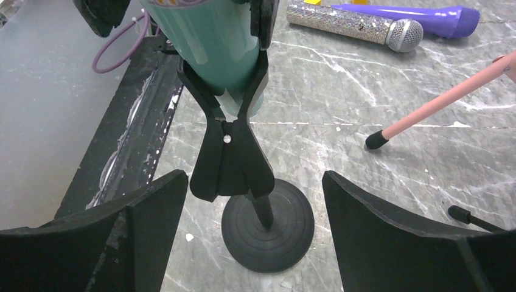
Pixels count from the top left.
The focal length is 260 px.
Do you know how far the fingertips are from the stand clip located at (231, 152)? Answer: about 3.0 centimeters
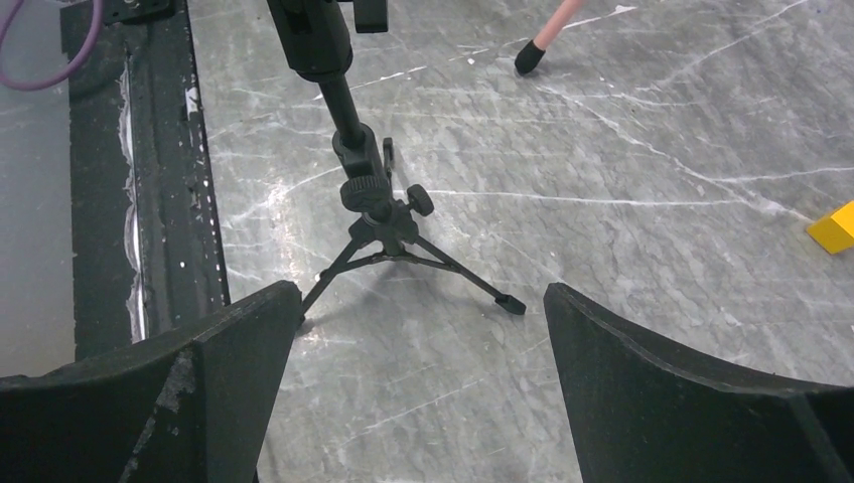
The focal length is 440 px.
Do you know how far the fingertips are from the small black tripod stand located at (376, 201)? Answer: about 6.2 centimeters
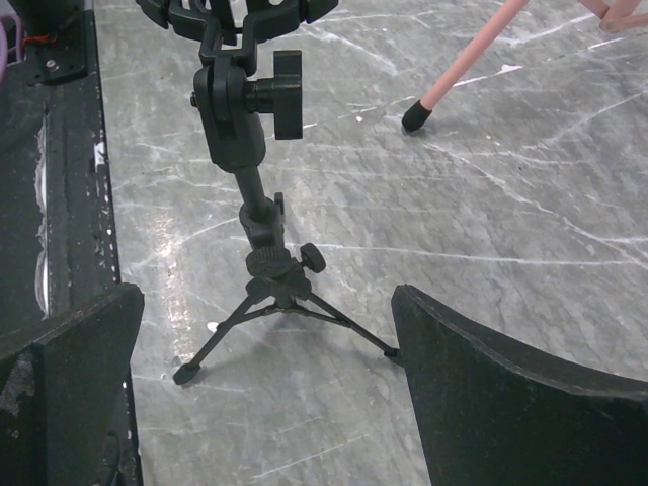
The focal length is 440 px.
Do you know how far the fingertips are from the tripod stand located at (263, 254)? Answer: about 7.4 centimeters
